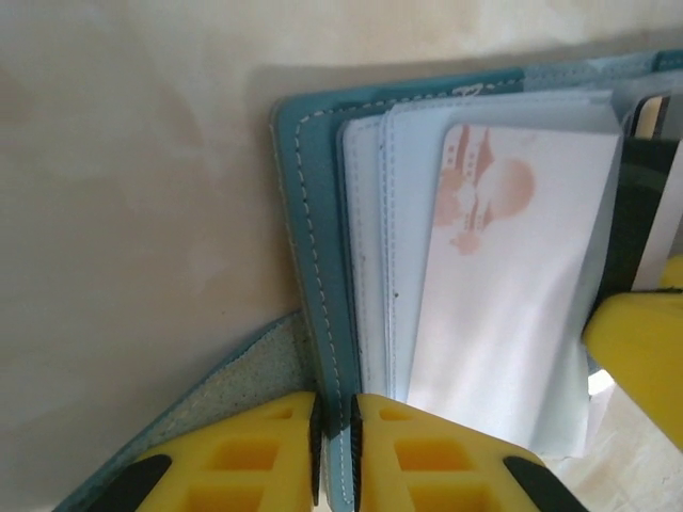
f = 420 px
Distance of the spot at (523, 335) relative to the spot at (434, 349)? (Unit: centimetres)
~2.6cm
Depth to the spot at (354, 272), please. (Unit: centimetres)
~8.5cm
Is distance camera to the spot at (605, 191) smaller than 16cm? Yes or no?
Yes
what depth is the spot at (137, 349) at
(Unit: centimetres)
~7.6cm
